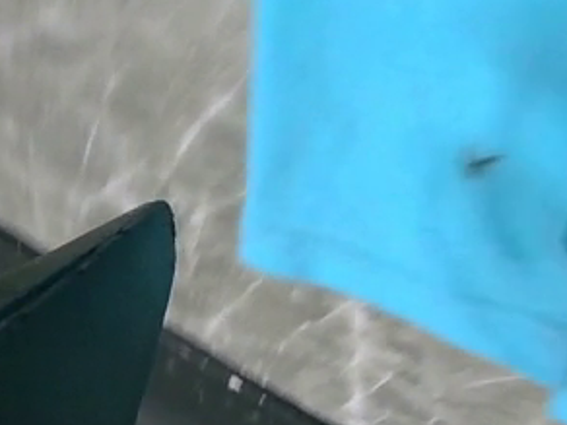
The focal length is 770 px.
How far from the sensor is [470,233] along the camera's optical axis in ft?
0.795

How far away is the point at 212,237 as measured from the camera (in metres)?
0.304

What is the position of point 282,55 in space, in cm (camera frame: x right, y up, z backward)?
(0.0, 5.1, -24.8)

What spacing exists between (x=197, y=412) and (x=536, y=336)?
0.168 metres

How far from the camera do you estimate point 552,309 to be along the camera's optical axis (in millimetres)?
240

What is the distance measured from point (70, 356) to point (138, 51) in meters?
0.187

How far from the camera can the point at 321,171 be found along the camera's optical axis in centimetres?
26.2

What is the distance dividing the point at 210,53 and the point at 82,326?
0.542ft

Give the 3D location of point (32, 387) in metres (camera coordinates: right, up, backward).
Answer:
(-0.030, -0.021, -0.101)

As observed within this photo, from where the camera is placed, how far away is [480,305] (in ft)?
0.832

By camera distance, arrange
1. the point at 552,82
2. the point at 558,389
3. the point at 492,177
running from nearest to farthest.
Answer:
the point at 552,82
the point at 492,177
the point at 558,389

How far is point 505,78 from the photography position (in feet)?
0.695

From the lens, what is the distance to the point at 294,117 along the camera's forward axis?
0.844ft

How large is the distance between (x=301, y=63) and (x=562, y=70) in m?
0.084

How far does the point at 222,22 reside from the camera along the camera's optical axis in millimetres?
255

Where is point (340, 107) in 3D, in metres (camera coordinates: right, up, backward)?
(0.019, 0.034, -0.246)

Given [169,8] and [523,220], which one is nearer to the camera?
[523,220]

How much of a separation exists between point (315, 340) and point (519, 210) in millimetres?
105

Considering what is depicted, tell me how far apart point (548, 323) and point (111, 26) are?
184 mm

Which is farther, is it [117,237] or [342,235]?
[342,235]

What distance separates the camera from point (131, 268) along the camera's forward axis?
0.132 m

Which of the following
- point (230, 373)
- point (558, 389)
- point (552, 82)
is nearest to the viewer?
point (552, 82)

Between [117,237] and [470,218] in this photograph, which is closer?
[117,237]
